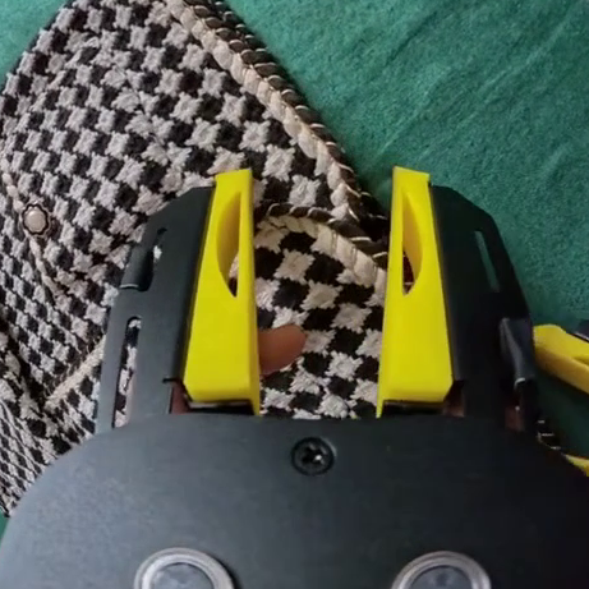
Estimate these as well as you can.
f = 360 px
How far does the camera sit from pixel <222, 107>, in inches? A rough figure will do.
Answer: I'd say 9 in.
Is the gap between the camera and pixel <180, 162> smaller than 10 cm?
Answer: No
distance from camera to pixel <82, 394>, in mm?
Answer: It's 293 mm away.
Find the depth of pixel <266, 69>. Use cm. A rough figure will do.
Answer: Pixel <266, 69> sits about 21 cm away.
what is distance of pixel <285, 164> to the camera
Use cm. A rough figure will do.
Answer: Depth: 23 cm.
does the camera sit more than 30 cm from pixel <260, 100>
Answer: No
